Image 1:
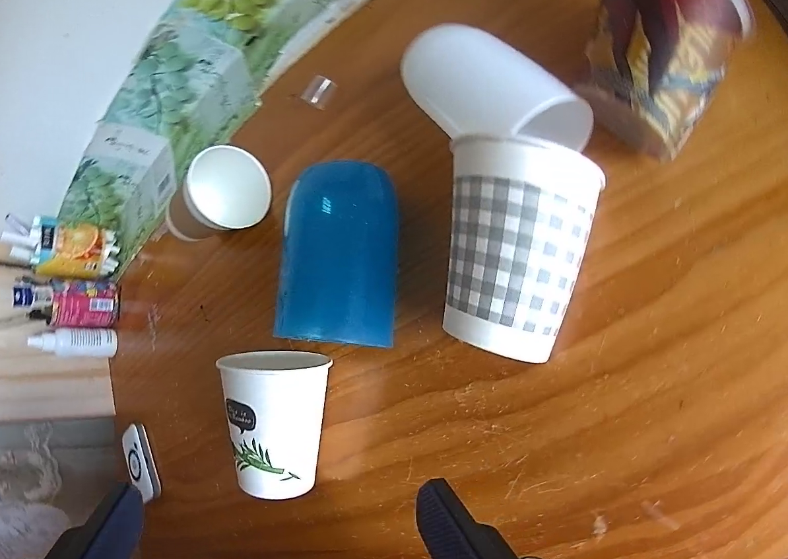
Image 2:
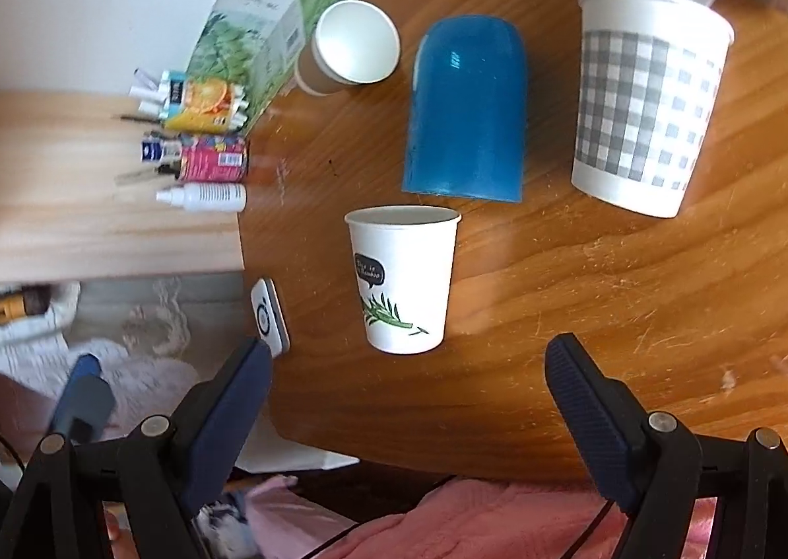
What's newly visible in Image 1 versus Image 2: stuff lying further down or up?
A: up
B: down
A
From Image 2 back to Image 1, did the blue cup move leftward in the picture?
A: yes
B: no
A
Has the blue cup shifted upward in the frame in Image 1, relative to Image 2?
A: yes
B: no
B
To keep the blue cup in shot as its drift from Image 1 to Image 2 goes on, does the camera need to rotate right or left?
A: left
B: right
B
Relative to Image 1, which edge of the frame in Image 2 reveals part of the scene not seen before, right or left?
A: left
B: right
A
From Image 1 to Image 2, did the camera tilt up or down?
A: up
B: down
B
